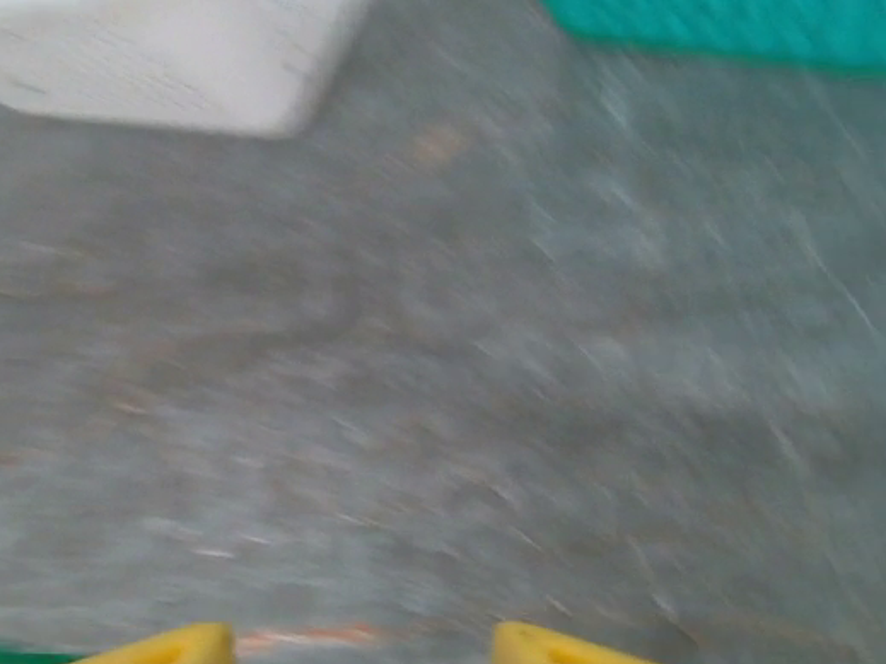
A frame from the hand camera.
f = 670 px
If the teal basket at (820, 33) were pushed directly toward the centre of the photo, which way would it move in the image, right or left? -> left
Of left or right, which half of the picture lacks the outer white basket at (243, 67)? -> right
